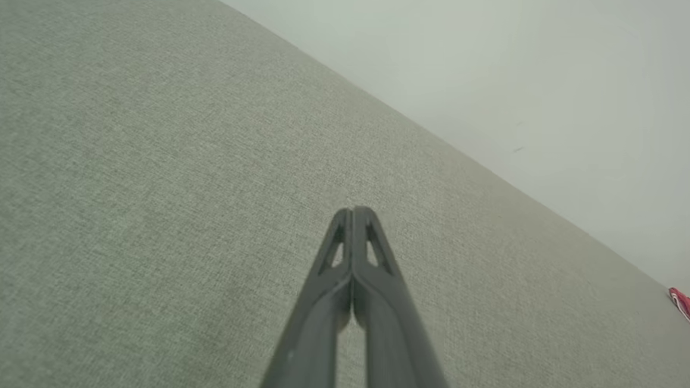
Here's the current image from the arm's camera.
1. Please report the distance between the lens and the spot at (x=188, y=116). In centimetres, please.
That's 25 centimetres.
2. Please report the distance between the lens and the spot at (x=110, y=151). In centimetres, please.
That's 20 centimetres.
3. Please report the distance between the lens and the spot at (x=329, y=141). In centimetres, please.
That's 31 centimetres.
